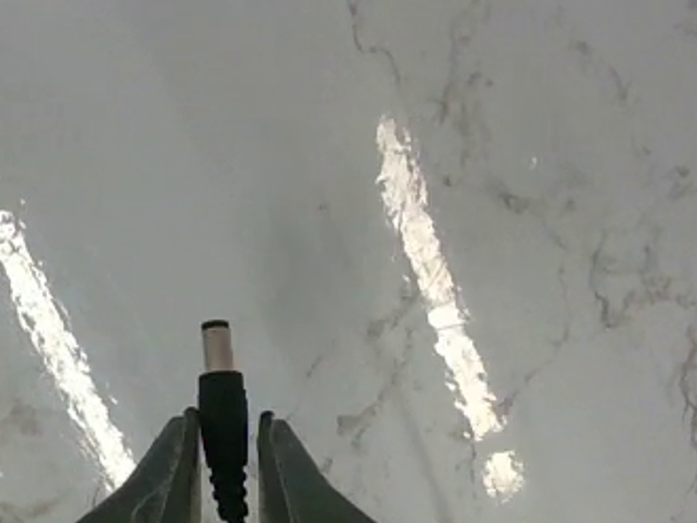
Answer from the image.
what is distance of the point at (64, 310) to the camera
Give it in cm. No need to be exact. 18 cm.
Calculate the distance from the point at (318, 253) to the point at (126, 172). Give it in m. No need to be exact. 0.05 m.
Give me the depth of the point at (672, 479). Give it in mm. 202 mm.
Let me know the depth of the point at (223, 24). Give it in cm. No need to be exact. 17 cm.
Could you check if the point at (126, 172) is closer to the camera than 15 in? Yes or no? Yes.
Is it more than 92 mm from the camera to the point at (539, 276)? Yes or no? Yes.
